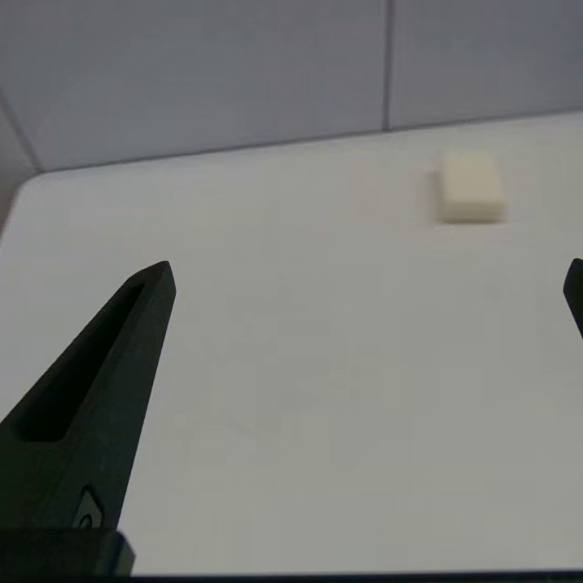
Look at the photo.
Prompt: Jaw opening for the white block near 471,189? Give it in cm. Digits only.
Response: 5.8

